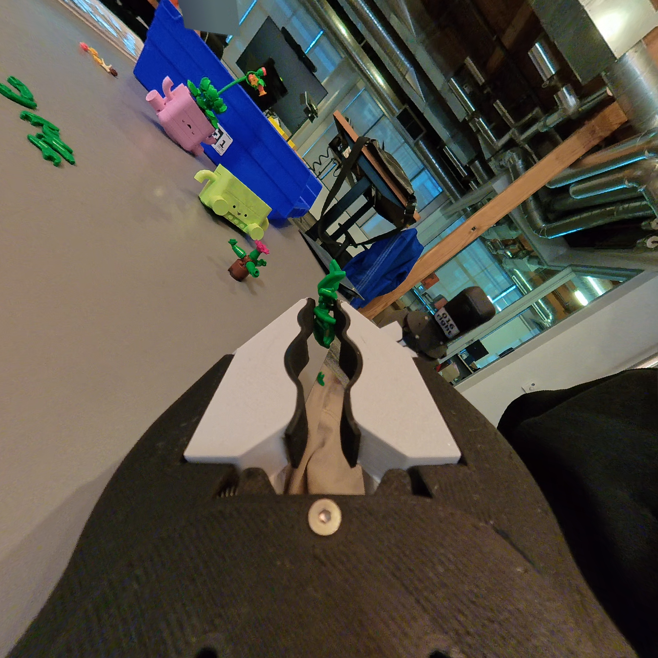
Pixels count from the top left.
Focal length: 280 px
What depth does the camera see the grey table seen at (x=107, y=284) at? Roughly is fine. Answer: 134 mm
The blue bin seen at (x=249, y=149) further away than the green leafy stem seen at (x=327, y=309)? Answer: yep
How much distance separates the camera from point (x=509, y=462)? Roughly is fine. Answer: 63 mm
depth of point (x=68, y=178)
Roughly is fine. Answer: 159 mm
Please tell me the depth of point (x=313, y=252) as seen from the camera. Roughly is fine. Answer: 607 mm
